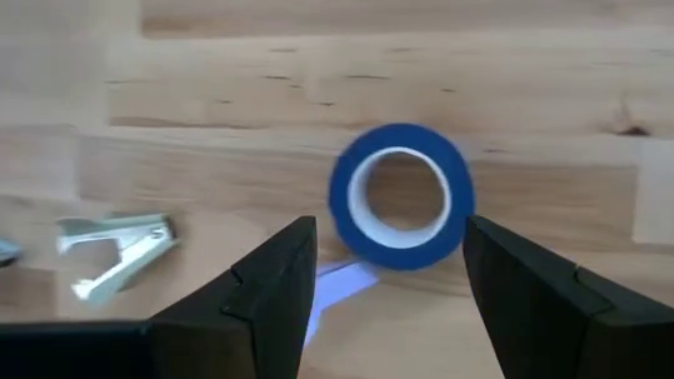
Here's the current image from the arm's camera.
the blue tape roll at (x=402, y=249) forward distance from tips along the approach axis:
5.1 centimetres.
